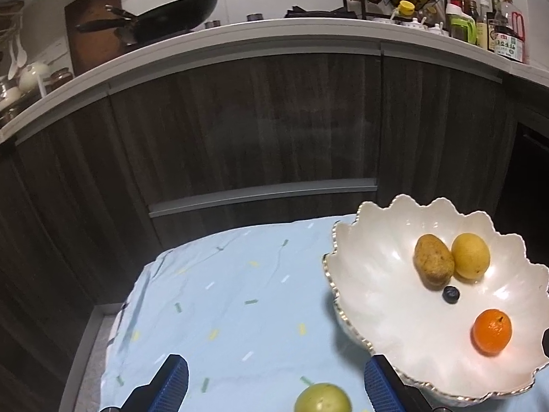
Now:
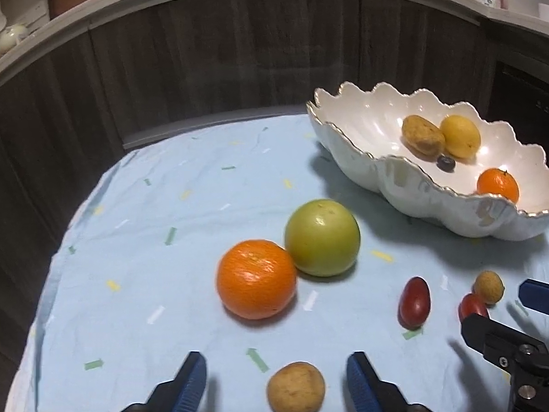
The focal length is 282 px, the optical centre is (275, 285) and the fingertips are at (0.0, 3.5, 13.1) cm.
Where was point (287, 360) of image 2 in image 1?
out of view
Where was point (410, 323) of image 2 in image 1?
out of view
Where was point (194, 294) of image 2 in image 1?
out of view
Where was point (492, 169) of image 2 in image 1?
[491, 312]
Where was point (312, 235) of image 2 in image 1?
out of view
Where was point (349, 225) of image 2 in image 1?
[342, 407]
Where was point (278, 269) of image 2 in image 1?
out of view
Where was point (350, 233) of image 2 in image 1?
out of view
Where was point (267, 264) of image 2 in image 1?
out of view
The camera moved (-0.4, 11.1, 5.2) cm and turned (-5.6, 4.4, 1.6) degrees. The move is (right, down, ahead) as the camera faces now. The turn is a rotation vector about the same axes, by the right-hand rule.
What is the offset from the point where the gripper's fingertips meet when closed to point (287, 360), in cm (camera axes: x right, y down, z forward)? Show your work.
Match in image 1: out of view, so can't triangulate
Estimated depth ≈ 14.3 cm
Right of the camera = (x - centre x) · depth / focal length = (287 - 275) · 14.3 / 282 = 0.6 cm
Down from the camera = (y - centre y) · depth / focal length = (360 - 285) · 14.3 / 282 = 3.8 cm
From the fingertips = (right, down, depth) - fingertips = (0.6, 3.8, 14.3) - (0.0, 3.5, 13.1) = (0.6, 0.3, 1.2) cm
Between the fingers? maybe
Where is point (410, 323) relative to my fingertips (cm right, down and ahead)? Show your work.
Match in image 1: out of view, so can't triangulate
Estimated depth ≈ 14.5 cm
Right of the camera ≈ 7.6 cm
Down from the camera ≈ 2.2 cm
From the fingertips = (right, down, depth) - fingertips = (7.6, 2.2, 14.5) - (0.0, 3.5, 13.1) = (7.6, -1.3, 1.4) cm
Between the fingers? no
